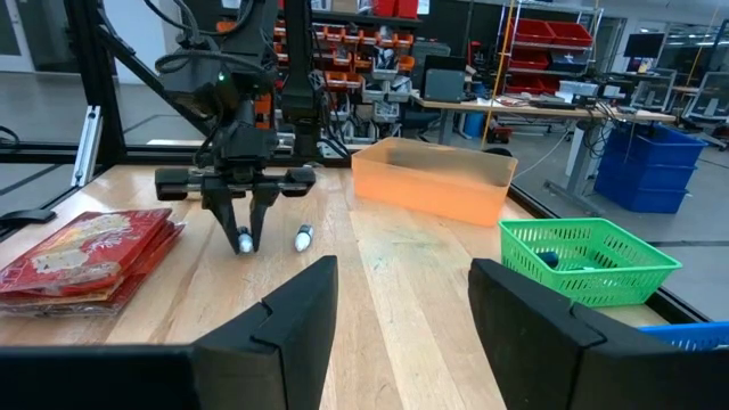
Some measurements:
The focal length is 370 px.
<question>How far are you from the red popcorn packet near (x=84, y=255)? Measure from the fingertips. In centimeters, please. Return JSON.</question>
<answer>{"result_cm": 36.6}</answer>
